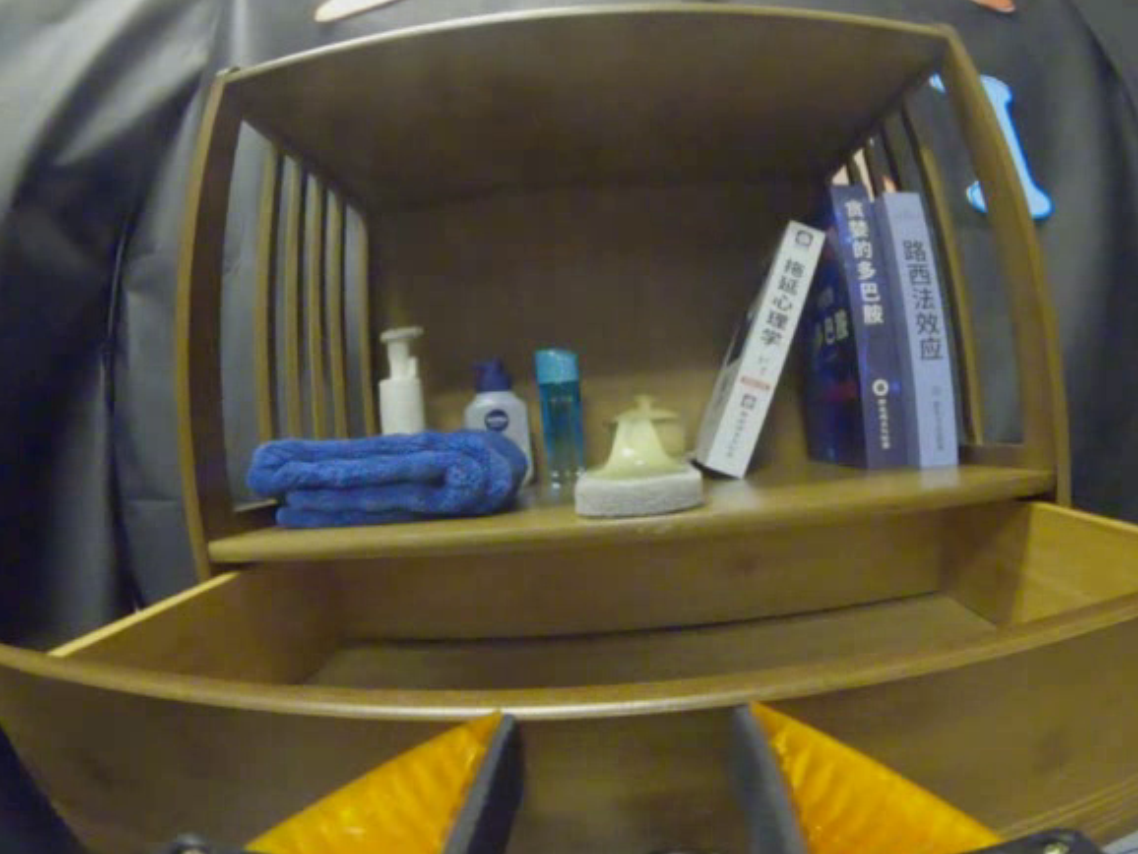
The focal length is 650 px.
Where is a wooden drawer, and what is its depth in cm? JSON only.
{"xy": [1042, 662], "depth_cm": 14.8}
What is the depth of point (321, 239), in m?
0.521
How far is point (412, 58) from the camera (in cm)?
34.6
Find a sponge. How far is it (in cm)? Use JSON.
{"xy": [648, 494], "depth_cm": 34.7}
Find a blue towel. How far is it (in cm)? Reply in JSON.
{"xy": [404, 475], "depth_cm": 38.0}
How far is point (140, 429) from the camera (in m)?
0.632
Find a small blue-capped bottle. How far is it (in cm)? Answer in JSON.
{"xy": [552, 366], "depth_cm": 58.8}
